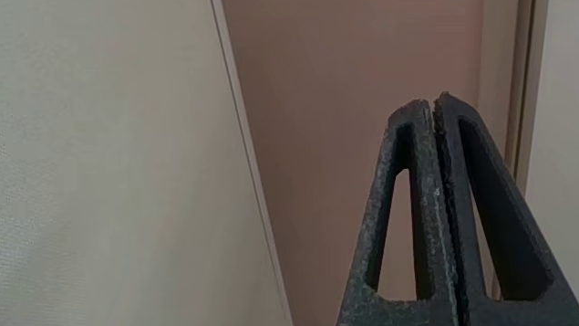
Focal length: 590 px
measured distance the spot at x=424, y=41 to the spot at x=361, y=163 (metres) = 0.18
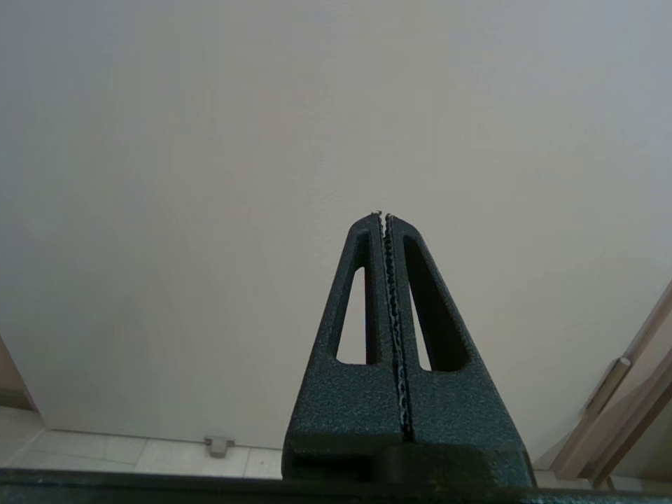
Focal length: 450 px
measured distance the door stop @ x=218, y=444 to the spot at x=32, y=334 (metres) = 0.35
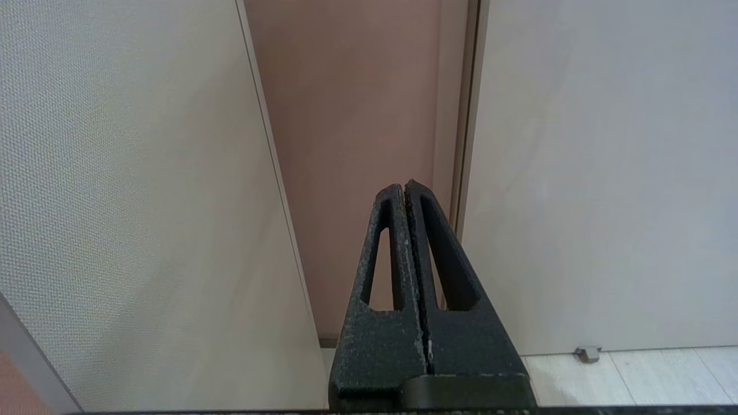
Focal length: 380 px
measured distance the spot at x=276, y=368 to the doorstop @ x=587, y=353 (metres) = 0.69
